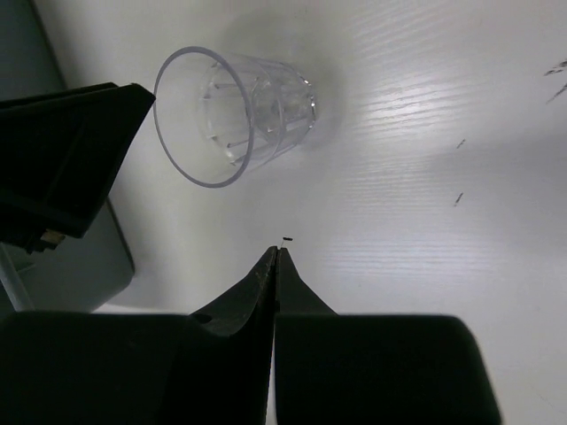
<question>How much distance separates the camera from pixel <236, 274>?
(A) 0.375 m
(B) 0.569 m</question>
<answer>A</answer>
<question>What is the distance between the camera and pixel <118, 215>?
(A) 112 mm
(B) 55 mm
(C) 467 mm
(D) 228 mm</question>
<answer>C</answer>
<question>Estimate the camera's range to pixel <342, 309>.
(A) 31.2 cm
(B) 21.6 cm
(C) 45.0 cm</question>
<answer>A</answer>
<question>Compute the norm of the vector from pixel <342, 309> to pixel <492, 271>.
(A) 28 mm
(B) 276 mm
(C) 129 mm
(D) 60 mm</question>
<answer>C</answer>
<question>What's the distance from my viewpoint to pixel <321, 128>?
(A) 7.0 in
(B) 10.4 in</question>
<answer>B</answer>
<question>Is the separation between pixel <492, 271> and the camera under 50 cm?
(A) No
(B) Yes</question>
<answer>B</answer>
